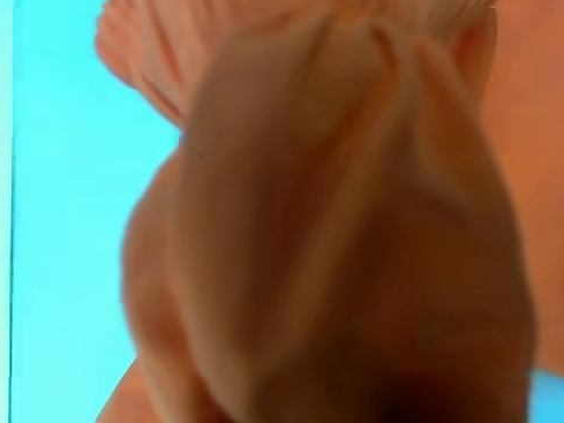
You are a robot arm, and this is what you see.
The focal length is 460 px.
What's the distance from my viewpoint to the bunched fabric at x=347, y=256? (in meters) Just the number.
0.070
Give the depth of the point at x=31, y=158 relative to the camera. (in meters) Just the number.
0.298
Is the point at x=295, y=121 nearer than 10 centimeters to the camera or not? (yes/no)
yes
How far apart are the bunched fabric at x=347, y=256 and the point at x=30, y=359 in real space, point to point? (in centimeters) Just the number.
24.3
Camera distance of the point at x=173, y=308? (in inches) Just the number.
2.9
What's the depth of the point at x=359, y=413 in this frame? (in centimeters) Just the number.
6.9
